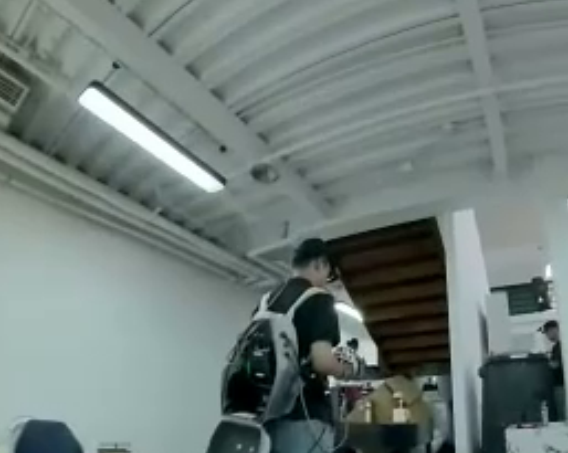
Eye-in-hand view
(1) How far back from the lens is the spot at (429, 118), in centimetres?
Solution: 228 cm
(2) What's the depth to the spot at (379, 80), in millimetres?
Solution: 2147 mm
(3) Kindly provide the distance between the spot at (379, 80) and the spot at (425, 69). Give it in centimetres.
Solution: 30 cm
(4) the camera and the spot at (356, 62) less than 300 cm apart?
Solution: Yep
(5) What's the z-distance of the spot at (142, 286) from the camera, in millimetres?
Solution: 3654 mm
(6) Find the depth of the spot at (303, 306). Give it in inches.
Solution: 49 in
